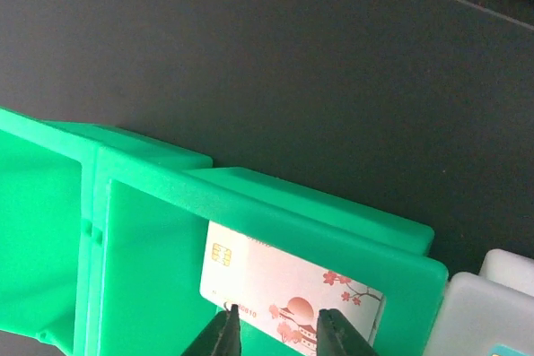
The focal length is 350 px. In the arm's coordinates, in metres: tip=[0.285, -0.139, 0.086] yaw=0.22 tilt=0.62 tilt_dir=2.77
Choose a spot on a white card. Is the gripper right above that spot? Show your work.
White card: pixel (279, 290)
Where the gripper would land: (336, 282)
Error right in the image ≈ -0.026 m
Error up in the image ≈ -0.008 m
Image right, in the arm's axes = (cos(yaw), sin(yaw)) = (cos(0.22), sin(0.22)) = (0.976, 0.218)
Image up, in the arm's axes = (-sin(yaw), cos(yaw)) = (-0.218, 0.976)
Move = error right * image right + error up * image up = -0.026 * (0.976, 0.218) + (-0.008) * (-0.218, 0.976) = (-0.024, -0.013) m
Target = tip + move = (0.285, -0.139) + (-0.024, -0.013) = (0.261, -0.152) m
Length of the move = sqrt((-0.024)^2 + (-0.013)^2) = 0.027 m
Lined up (within 0.02 m)? 0.027 >= 0.02, so no
